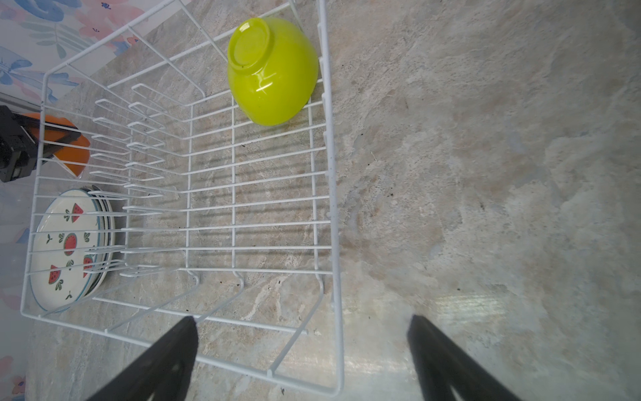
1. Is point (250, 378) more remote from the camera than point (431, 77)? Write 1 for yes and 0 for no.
1
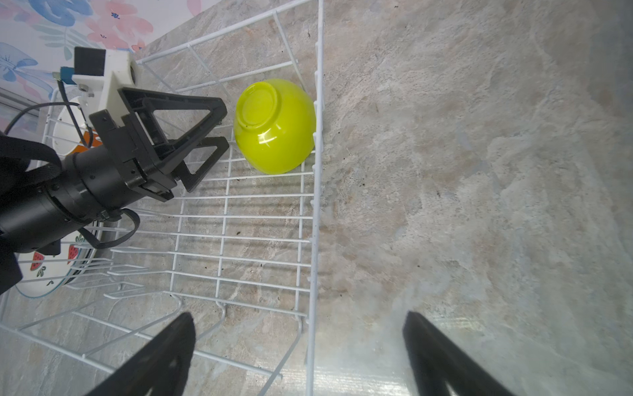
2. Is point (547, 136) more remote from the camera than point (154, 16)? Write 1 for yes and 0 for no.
0
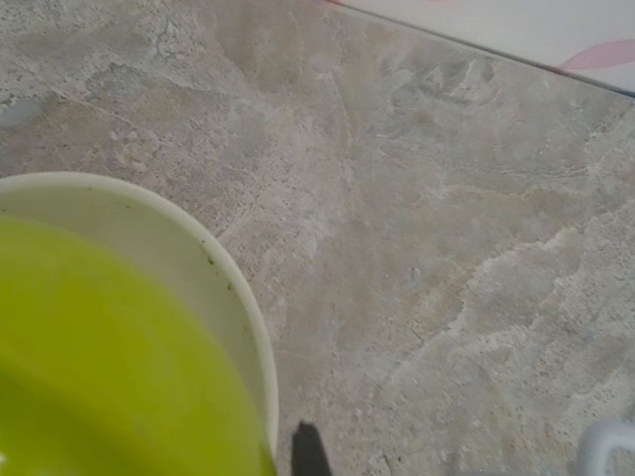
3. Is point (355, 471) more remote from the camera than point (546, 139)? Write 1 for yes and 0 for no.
0
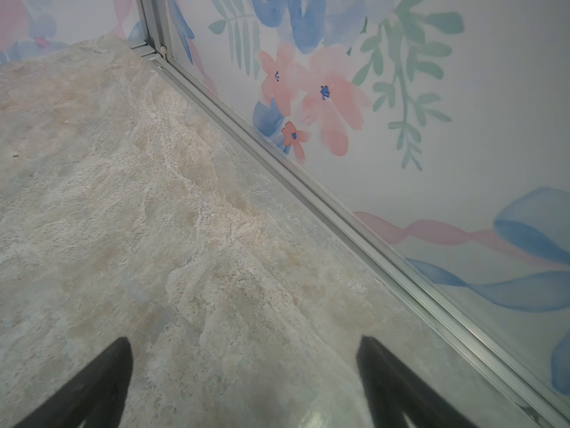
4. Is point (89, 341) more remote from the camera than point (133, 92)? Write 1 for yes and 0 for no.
0
